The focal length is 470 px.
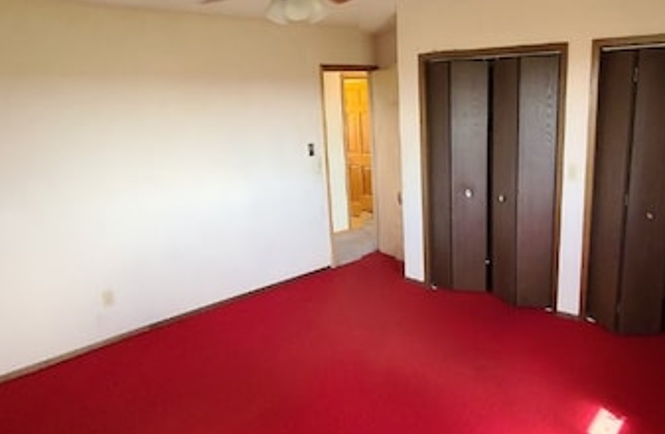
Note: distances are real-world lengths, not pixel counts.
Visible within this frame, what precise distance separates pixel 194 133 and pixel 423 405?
8.00 feet

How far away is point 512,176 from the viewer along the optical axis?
10.6ft

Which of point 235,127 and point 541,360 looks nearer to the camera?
point 541,360

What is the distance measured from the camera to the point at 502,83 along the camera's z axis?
3118 mm

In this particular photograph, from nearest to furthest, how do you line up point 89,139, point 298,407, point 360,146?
point 298,407 → point 89,139 → point 360,146

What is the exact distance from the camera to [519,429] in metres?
2.20

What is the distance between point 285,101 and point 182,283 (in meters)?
1.62

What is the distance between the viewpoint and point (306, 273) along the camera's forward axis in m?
4.44

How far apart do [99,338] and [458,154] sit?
9.07 ft

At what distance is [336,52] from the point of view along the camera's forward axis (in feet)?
13.8

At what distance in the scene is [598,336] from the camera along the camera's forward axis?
9.53 feet

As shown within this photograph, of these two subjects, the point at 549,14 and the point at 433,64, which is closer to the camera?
the point at 549,14

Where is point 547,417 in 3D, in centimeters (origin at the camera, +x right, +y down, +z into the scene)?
(108, 98, 225)

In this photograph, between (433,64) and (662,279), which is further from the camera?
(433,64)

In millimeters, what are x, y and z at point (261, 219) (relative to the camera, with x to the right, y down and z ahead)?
(-534, 9, 4073)

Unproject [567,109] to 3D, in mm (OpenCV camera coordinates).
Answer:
(1543, -704, 2846)

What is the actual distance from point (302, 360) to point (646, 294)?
2.22 meters

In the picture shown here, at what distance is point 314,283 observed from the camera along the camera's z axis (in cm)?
426

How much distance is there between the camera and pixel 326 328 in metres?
3.42

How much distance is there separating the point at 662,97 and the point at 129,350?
12.1ft

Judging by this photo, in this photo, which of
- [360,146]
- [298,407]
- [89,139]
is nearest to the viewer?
[298,407]

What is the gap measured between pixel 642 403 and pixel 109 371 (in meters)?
3.01

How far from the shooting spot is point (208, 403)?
2.71 meters
